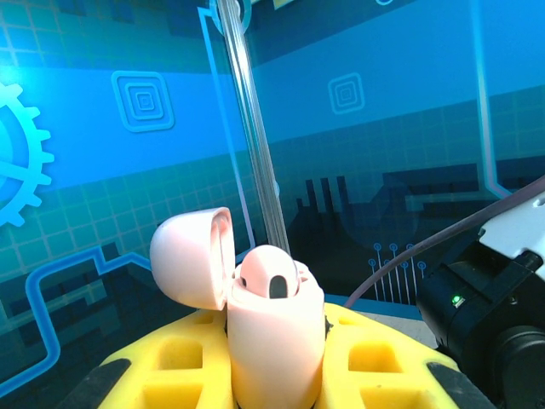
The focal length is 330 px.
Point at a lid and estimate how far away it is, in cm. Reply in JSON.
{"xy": [192, 256], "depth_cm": 6.3}
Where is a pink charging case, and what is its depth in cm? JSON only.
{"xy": [276, 341], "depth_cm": 5.9}
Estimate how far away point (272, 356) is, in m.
0.059
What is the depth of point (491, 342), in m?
0.169
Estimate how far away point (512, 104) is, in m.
0.537
